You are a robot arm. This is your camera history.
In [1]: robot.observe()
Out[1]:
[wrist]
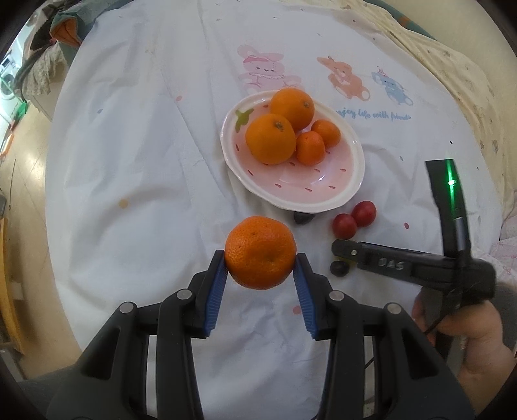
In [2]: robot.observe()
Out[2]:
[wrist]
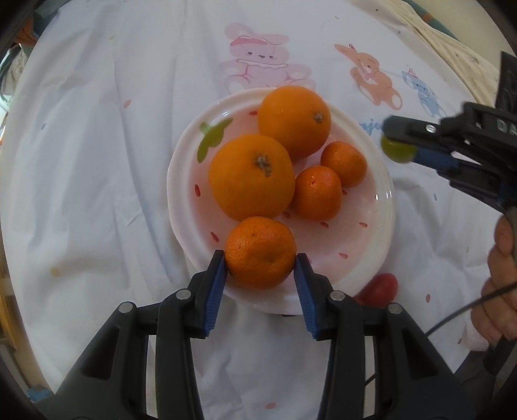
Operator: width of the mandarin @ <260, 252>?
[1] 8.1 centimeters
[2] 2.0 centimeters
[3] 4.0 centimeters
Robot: 3
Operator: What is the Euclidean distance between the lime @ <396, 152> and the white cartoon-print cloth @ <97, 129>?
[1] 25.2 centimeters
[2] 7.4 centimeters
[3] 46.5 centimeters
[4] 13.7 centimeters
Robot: 1
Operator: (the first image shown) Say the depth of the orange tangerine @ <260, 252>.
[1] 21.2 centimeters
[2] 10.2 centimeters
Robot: 2
